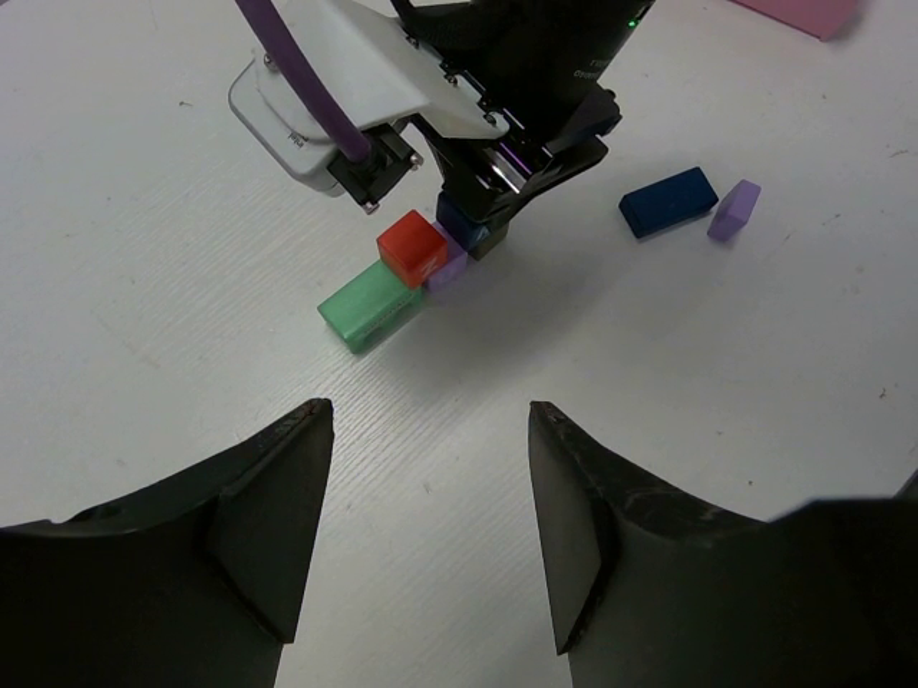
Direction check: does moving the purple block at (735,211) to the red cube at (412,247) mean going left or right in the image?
left
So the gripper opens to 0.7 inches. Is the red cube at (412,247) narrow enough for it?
no
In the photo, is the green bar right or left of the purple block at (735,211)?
left
